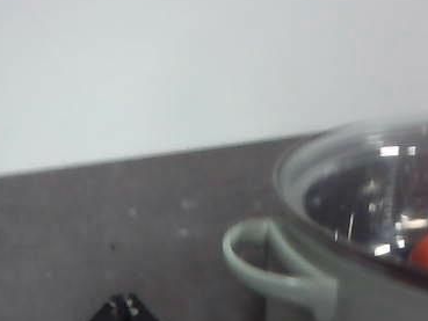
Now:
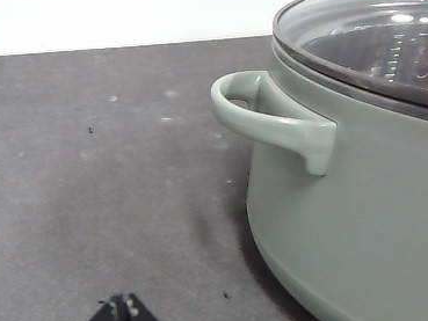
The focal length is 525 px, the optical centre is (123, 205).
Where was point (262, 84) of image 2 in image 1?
[269, 233]
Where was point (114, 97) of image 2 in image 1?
[133, 211]
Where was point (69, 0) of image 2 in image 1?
[87, 119]
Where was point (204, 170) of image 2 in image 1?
[223, 288]
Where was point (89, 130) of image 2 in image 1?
[112, 247]
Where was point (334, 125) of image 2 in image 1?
[335, 283]
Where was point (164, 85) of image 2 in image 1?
[179, 195]
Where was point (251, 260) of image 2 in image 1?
out of view
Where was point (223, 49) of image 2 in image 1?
[233, 155]
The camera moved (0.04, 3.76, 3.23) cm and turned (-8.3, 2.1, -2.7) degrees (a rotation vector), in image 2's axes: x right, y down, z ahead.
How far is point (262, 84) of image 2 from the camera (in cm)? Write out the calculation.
Match in image 1: (269, 233)
Lens distortion: small
With the camera's turn undone = (269, 233) rotated by (8.3, -2.1, 2.7) degrees = (249, 163)
Disparity in y = 163 − 84 = 79 px
Pixels from centre = 163 − 205 = -42 px
Depth = (focal length × move down − pixels from centre × move ahead) / disparity = (525 × 3.76 − (-42) × 3.23) / 79 = (1974 − (-135.66)) / 79 = 2109.66 / 79 = 26.7 cm
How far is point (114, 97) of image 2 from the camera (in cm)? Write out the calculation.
Match in image 1: (133, 211)
Lens distortion: small
With the camera's turn undone = (133, 211) rotated by (8.3, -2.1, 2.7) degrees = (115, 135)
Disparity in y = 135 − 97 = 38 px
Pixels from centre = 135 − 205 = -70 px
Depth = (focal length × move down − pixels from centre × move ahead) / disparity = (525 × 3.76 − (-70) × 3.23) / 38 = (1974 − (-226.1)) / 38 = 2200.1 / 38 = 57.9 cm
